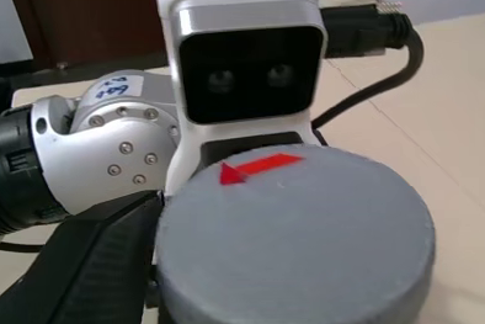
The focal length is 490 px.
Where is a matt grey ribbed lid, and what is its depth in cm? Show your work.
Pixel: (294, 267)
Opposite edges: (159, 257), (432, 257)
Size in pixels = 432 - 159 = 273 px
Actual size ≈ 4.0 cm
Distance = focal length · actual size / size in pixels = 490 · 4.0 / 273 = 7.2 cm
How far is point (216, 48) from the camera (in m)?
0.126
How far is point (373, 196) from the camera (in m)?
0.082
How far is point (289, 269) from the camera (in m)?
0.069
